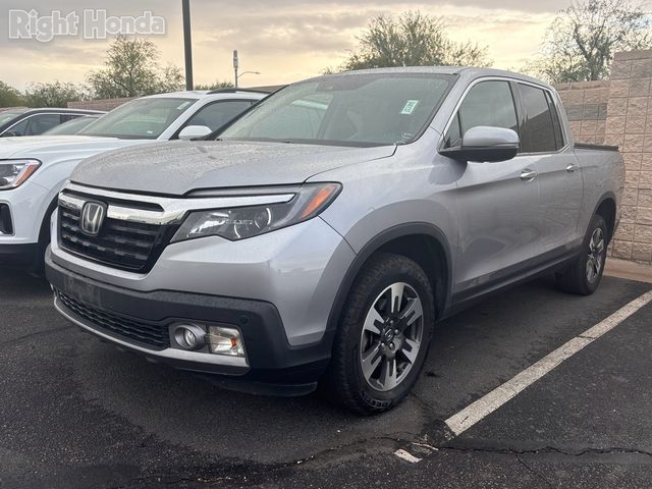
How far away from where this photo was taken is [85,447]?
2.74m

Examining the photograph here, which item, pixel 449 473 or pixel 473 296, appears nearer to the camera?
pixel 449 473

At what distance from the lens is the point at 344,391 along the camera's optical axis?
2.84m

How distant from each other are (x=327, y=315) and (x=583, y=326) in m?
2.84

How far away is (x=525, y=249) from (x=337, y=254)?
198cm

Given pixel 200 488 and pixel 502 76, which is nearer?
pixel 200 488

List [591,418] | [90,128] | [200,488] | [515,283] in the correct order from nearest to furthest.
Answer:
[200,488]
[591,418]
[515,283]
[90,128]

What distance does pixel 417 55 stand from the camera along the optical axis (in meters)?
28.4

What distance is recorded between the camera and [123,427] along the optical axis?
115 inches

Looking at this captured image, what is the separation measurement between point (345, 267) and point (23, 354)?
7.90 feet

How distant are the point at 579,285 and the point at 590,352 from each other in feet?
4.61

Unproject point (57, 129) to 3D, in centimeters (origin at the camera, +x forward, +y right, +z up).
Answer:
(724, -321, 137)

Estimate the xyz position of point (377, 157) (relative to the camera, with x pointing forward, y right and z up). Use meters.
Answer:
(2.96, 0.25, 0.43)

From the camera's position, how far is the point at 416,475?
8.46 ft

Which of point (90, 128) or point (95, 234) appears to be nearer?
point (95, 234)

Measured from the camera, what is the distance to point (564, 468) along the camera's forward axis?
8.72ft

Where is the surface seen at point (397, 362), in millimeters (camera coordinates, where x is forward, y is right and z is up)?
(3164, 376, -615)

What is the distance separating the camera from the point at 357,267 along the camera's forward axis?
2.67 meters

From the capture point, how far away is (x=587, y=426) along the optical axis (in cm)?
304

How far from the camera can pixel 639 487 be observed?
2.53 meters

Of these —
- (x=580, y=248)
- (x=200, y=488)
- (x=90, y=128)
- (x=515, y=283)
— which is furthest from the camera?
(x=90, y=128)

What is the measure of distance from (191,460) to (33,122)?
9.34 meters

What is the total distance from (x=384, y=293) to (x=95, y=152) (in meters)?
3.23
